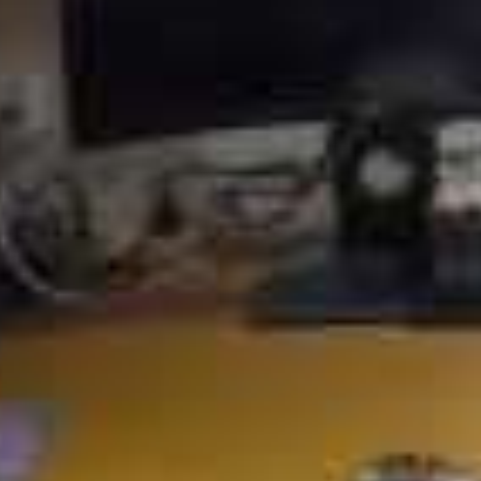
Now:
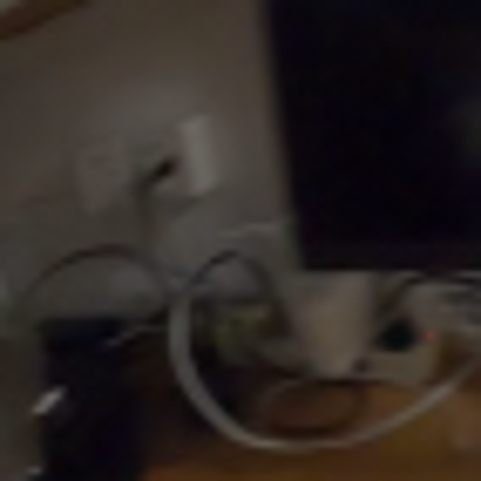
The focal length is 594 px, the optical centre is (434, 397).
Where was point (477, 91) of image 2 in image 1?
[180, 14]
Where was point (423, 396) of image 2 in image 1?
[183, 265]
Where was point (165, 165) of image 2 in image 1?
[11, 112]
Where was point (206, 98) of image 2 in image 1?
[43, 58]
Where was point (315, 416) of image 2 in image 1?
[102, 287]
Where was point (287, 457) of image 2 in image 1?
[77, 313]
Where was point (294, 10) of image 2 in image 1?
out of view
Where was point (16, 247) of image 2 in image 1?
out of view
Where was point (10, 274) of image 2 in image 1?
out of view
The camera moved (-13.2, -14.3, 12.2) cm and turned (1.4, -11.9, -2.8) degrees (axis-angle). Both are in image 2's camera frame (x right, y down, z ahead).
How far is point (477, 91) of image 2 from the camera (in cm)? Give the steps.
In image 1: (180, 14)
Lens distortion: too large to triangulate
Estimated depth ≈ 28.8 cm
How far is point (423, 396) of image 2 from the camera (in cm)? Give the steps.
In image 1: (183, 265)
Lens distortion: too large to triangulate
Estimated depth ≈ 55.3 cm
